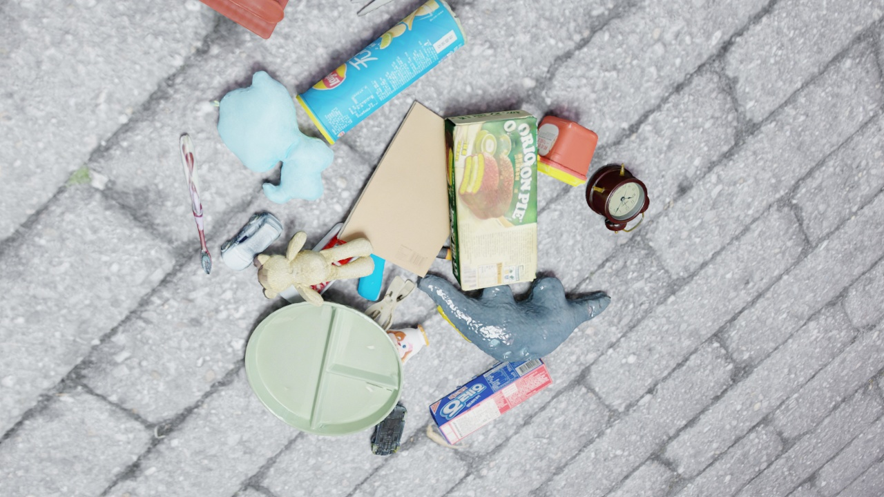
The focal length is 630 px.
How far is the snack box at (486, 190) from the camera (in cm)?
87.7
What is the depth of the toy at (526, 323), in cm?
101.0
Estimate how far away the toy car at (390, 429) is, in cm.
104.6
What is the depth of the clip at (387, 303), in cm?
93.2
